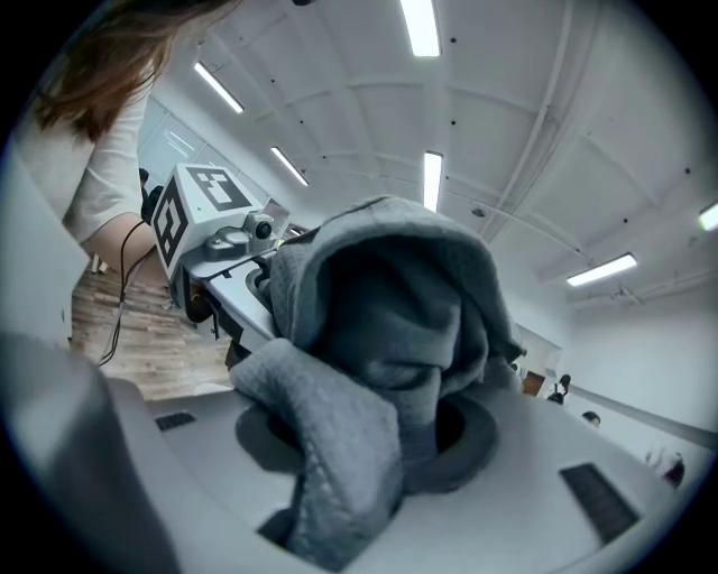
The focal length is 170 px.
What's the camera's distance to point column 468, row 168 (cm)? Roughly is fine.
approx. 209 cm
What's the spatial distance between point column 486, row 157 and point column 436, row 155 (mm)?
approx. 1085 mm
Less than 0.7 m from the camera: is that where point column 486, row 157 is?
no
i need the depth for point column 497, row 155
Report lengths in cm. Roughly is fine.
approx. 159 cm
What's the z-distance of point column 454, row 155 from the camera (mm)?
approx. 2009 mm
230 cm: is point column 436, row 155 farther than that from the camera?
no
